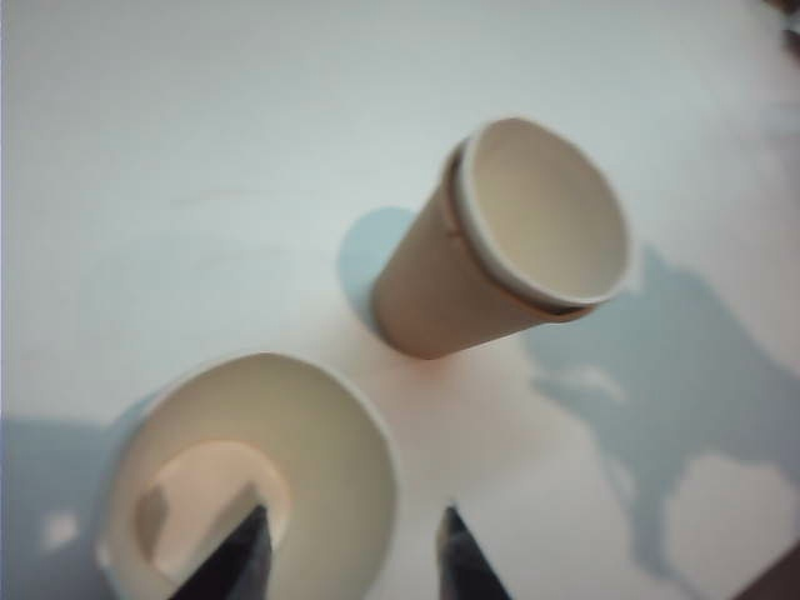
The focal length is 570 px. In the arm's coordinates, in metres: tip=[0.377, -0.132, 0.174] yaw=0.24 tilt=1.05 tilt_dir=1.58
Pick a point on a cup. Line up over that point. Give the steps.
Cup: at (518, 244)
Spot straight below the gripper: (234, 572)
Error right in the picture: about 0.094 m
Error up in the picture: about 0.135 m
Picture right, in the arm's axes = (cos(yaw), sin(yaw)) = (cos(0.24), sin(0.24)) = (0.971, 0.238)
Picture up, in the arm's axes = (-sin(yaw), cos(yaw)) = (-0.238, 0.971)
Move = error right * picture right + error up * picture up = 0.094 * (0.971, 0.238) + 0.135 * (-0.238, 0.971) = (0.059, 0.153) m
Target = tip + move = (0.377, -0.132) + (0.059, 0.153) = (0.436, 0.021) m
Distance to move = sqrt(0.059^2 + 0.153^2) = 0.164 m
Lined up already (within 0.02 m)? 0.164 >= 0.02, so no
